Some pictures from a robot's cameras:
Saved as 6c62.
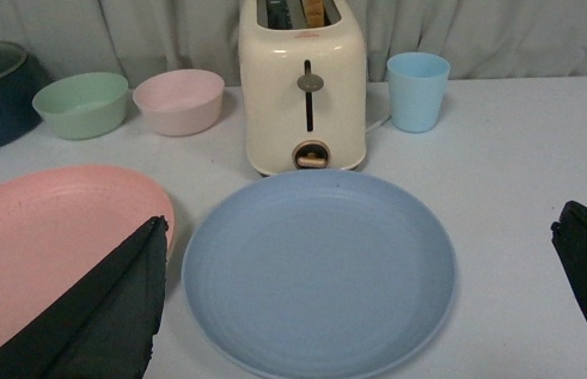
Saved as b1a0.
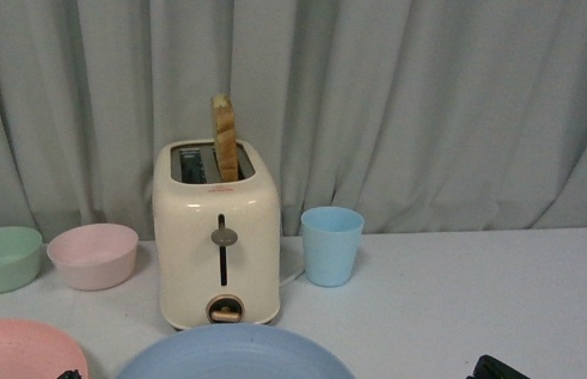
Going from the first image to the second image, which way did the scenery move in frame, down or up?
down
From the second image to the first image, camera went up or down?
down
